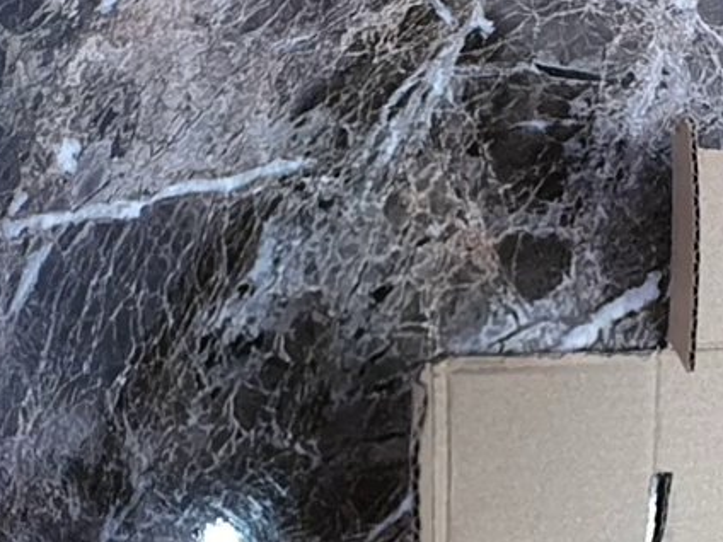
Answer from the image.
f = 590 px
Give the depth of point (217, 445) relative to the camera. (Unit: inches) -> Approximately 5.0 inches.
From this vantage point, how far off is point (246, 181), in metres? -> Point (246, 181) sits about 0.132 metres away.
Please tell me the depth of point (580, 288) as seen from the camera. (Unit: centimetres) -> Estimated at 12.8 centimetres.
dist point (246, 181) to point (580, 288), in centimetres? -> Straight line: 8.1 centimetres.
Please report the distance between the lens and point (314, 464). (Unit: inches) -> Maybe 5.0 inches.
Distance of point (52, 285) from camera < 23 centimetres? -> yes
